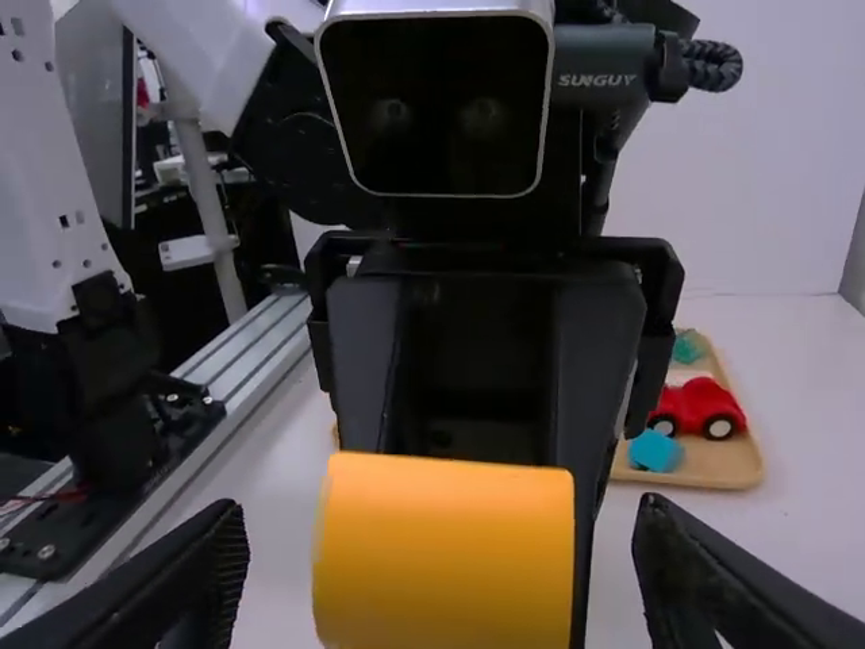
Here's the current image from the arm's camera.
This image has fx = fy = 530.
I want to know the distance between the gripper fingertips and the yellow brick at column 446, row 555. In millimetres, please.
34 millimetres
